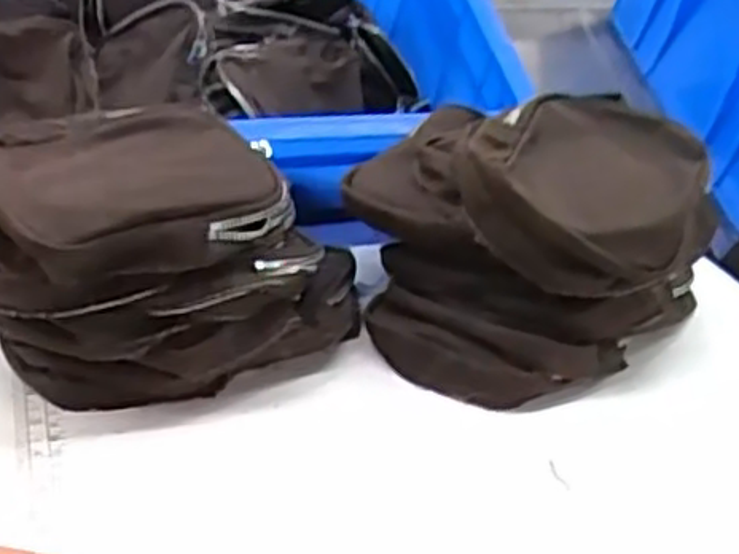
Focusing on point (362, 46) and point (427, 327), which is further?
point (362, 46)

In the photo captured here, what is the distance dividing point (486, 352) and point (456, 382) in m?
0.022

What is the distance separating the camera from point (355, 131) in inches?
25.24

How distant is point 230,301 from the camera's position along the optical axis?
46.6cm

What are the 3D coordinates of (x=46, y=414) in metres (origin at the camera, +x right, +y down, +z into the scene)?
(-0.156, 0.067, 0.471)

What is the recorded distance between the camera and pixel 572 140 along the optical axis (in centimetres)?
56.9

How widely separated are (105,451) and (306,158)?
265 millimetres

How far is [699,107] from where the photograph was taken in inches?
38.68

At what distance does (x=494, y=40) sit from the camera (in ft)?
2.301

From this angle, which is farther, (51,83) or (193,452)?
(51,83)

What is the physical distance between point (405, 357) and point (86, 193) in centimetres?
18.5

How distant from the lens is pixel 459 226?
52.4cm

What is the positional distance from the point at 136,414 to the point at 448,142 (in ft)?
0.768

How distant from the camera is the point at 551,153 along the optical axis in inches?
21.99

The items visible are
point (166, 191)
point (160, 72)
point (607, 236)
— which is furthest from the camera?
point (160, 72)

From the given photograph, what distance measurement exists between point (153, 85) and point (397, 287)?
234 millimetres

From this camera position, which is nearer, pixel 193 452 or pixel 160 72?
pixel 193 452

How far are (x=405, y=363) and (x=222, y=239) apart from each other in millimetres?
122

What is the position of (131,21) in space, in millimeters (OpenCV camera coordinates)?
(-171, -184, 699)

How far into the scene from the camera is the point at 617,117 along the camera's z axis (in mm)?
580

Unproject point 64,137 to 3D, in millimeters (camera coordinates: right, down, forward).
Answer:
(-158, -72, 503)

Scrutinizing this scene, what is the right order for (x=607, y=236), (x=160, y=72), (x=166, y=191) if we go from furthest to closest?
(x=160, y=72)
(x=607, y=236)
(x=166, y=191)

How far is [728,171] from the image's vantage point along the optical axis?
0.909 m
